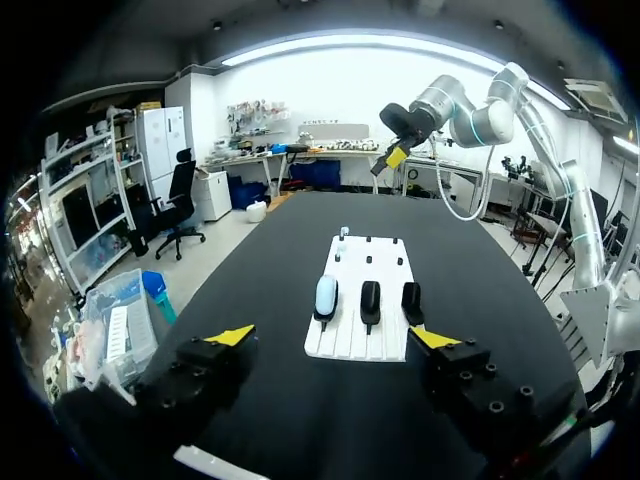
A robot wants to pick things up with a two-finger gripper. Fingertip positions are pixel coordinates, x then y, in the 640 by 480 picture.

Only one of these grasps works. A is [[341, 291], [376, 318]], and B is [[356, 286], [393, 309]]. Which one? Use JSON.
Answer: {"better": "B", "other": "finger_hits_object"}

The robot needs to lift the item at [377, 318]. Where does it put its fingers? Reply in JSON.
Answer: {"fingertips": [[352, 311], [387, 313]]}

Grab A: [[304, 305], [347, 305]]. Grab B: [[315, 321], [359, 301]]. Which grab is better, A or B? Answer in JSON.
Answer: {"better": "A", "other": "slips"}

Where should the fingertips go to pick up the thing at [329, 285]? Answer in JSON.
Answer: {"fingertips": [[308, 303], [344, 306]]}

